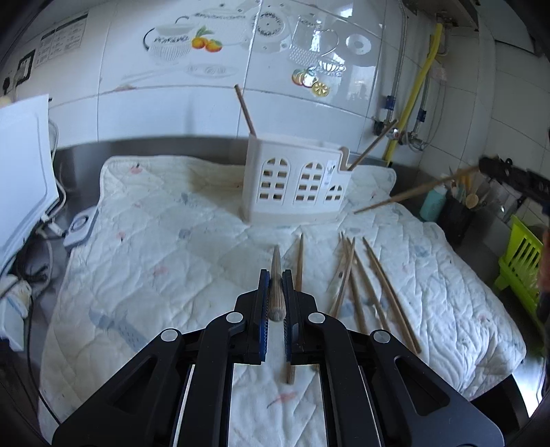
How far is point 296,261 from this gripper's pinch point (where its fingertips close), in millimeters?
167

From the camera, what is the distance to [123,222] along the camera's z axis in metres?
0.286

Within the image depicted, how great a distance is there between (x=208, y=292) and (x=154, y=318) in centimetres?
7.0

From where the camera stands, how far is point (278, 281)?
12.2cm

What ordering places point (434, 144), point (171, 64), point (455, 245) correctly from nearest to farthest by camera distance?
point (171, 64) < point (455, 245) < point (434, 144)

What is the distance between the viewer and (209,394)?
0.122ft

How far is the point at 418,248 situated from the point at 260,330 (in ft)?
1.436

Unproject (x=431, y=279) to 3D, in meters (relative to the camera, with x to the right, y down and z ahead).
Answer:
(0.276, 0.101, 0.296)

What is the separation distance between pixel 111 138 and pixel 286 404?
1.760 ft

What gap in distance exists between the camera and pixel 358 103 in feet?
1.509

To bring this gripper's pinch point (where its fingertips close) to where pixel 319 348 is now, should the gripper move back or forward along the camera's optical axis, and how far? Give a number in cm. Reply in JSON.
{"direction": "back", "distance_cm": 7.0}

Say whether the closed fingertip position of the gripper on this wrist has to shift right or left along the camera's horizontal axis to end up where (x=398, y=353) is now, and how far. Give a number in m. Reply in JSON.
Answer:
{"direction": "right", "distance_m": 0.037}

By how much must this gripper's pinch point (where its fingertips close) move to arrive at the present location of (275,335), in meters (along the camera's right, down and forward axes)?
(-0.001, 0.078, 0.061)

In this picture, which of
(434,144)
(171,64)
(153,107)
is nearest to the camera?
(171,64)

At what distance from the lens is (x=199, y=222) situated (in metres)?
0.329

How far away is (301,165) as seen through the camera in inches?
12.46

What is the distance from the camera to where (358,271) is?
0.294 meters

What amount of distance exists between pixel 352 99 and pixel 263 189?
1.178 feet

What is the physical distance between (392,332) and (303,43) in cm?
55.2

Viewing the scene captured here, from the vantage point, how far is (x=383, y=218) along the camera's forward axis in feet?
1.552

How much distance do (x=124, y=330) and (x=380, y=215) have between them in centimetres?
54.4

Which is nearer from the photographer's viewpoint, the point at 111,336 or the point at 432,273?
the point at 111,336

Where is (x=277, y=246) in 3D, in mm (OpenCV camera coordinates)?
(1, 34, 309)

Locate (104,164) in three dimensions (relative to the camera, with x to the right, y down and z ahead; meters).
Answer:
(-0.360, -0.120, 0.321)

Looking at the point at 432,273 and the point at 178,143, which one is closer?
the point at 432,273

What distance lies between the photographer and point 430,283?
0.934 feet
